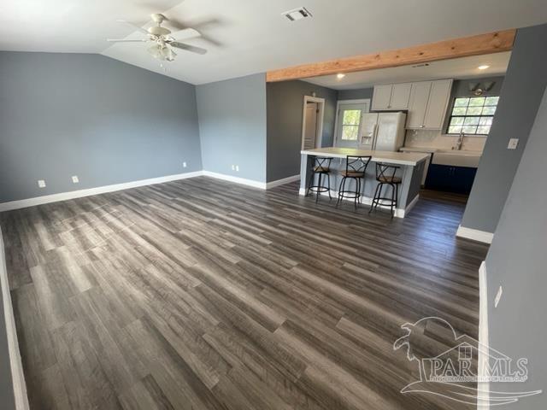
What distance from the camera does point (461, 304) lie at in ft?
6.62

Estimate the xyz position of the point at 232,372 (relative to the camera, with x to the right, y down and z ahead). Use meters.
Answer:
(-0.26, 1.07, 1.44)

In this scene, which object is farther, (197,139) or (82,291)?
(197,139)

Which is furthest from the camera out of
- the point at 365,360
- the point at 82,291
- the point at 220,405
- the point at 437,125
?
the point at 437,125

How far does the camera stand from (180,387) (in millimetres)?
1355

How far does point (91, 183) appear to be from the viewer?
16.1ft

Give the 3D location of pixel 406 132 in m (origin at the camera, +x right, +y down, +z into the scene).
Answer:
(3.63, -1.97, 6.14)

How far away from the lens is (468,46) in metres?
2.69

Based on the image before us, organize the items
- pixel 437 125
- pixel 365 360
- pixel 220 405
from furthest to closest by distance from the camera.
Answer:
pixel 437 125 → pixel 365 360 → pixel 220 405

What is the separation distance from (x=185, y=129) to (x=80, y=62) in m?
2.38

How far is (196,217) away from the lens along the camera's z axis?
3.85m

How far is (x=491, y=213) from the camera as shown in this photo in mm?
2996

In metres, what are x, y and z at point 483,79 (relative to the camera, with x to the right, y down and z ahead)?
(4.71, -2.81, 5.06)

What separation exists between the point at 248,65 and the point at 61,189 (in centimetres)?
453

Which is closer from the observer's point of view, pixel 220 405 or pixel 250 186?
pixel 220 405

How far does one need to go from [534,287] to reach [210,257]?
2555 mm

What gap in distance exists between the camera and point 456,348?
64.1 inches

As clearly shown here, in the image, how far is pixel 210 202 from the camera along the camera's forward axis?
4.62 metres

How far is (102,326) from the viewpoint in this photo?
1.76 meters

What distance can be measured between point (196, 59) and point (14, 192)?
163 inches

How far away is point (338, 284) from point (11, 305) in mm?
2899

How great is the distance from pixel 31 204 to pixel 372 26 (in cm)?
636

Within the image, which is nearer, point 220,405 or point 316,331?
point 220,405
